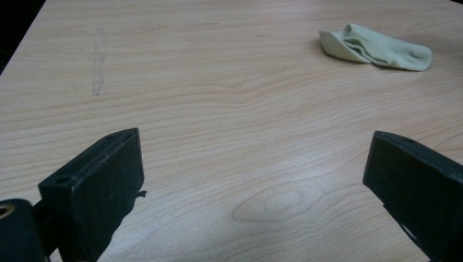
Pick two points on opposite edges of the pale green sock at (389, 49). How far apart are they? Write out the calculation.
True size ~ 13.0 cm
Edges: (320, 36), (431, 58)
Apparent size = sqrt((431 - 320)**2 + (58 - 36)**2) = 113 px
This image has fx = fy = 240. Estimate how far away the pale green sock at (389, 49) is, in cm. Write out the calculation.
Depth = focal length * true size / apparent size = 240 * 13.0 / 113 = 27.6 cm
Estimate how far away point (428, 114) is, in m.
0.212
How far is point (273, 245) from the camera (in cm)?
12.0
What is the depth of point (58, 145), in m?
0.159
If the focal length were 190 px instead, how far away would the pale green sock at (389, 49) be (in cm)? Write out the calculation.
Depth = focal length * true size / apparent size = 190 * 13.0 / 113 = 21.9 cm
